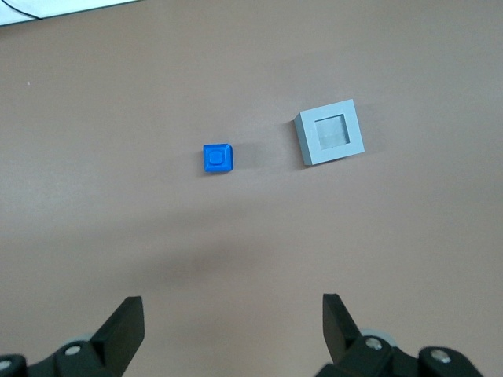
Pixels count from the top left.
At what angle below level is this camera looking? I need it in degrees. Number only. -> 87
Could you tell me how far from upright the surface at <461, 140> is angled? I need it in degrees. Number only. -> 90
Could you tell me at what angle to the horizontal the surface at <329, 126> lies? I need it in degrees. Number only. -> 3
